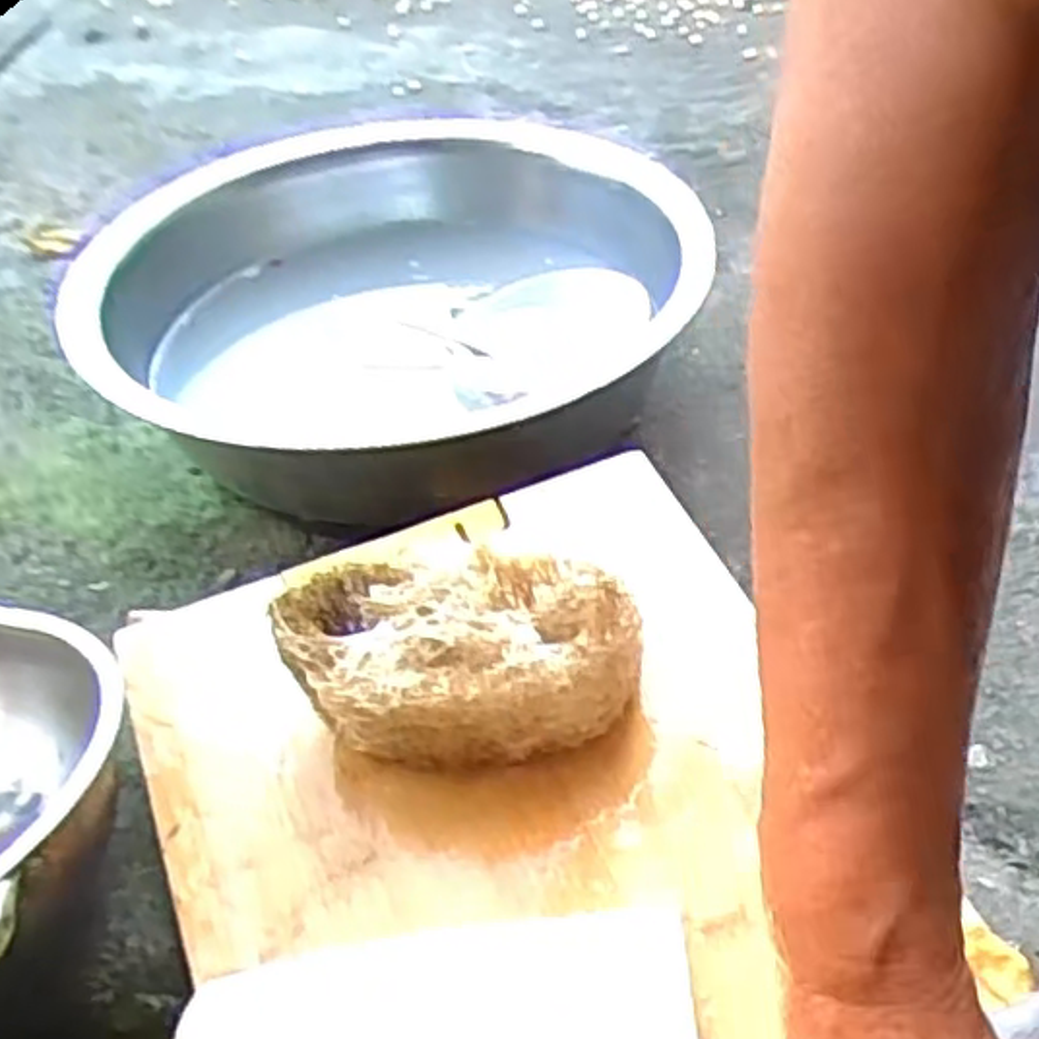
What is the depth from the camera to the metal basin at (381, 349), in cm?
70.7
